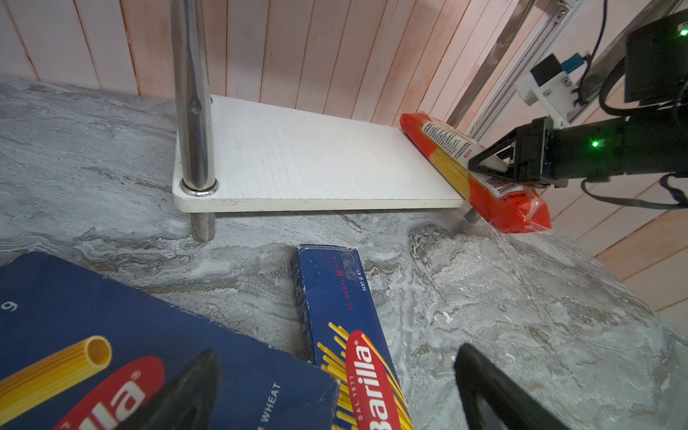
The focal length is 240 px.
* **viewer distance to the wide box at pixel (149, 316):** 0.137 m.
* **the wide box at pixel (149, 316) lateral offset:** 0.105 m left.
